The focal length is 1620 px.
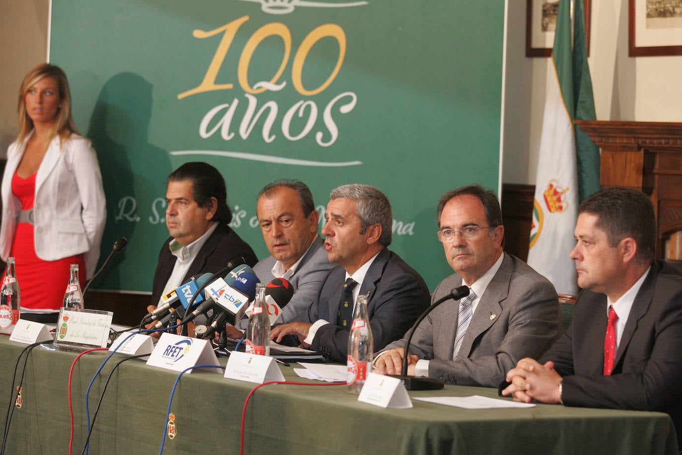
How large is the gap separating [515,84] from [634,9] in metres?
0.81

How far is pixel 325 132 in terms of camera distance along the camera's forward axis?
889cm

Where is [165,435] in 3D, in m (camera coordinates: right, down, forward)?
(-0.48, 0.57, 4.47)

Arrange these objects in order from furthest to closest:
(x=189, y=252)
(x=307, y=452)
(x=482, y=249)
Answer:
(x=189, y=252)
(x=482, y=249)
(x=307, y=452)

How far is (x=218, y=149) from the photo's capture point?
9.33 m

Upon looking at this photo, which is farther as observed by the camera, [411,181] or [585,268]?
[411,181]

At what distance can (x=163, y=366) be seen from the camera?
464cm

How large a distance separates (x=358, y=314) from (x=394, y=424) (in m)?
0.72

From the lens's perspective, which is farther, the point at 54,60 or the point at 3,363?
the point at 54,60

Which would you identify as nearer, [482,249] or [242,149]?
[482,249]

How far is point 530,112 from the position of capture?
898 cm

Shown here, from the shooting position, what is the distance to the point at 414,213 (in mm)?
8477

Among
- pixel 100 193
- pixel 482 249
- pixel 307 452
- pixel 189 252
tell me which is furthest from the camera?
pixel 100 193

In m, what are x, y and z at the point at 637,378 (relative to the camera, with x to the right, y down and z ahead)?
(0.73, 0.37, 3.99)

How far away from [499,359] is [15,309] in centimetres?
228

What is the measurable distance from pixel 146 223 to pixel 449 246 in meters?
4.57

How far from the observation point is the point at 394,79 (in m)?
8.57

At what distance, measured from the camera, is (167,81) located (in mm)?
9609

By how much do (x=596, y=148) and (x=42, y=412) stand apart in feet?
12.8

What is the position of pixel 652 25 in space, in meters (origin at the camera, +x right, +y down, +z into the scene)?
(1.64, -1.06, 8.52)

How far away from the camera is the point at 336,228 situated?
6.46m

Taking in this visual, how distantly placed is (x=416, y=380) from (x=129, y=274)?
18.5 ft

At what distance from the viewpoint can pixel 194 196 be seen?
7.92m
